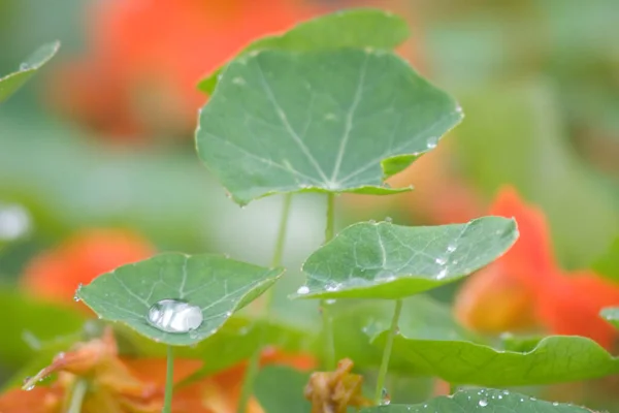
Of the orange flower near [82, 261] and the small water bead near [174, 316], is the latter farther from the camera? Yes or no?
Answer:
no
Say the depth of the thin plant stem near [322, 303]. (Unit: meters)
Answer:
0.288 meters
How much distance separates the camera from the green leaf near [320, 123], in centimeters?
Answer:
31.4 centimeters
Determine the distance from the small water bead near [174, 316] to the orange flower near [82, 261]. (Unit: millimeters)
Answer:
181 millimeters
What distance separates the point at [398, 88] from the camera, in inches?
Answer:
12.5 inches
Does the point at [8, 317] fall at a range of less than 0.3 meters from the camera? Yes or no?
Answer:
no
